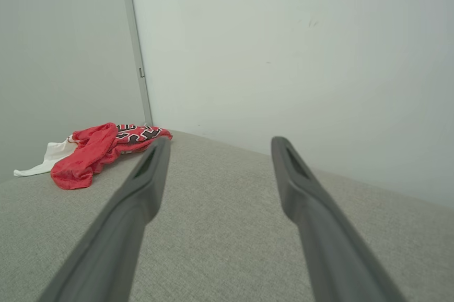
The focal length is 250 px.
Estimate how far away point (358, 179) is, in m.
0.585
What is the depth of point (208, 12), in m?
0.729
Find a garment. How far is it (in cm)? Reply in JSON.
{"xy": [105, 141], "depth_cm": 48.3}
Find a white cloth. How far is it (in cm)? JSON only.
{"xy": [59, 149], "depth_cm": 55.5}
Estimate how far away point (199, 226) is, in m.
0.321
